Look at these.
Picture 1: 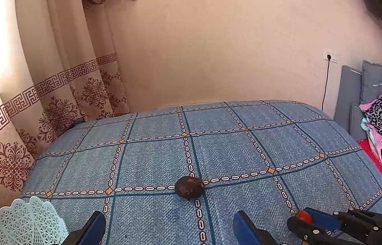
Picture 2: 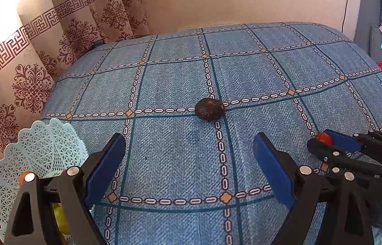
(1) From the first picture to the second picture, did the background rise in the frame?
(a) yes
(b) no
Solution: a
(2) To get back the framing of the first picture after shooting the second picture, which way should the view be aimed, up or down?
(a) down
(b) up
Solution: b
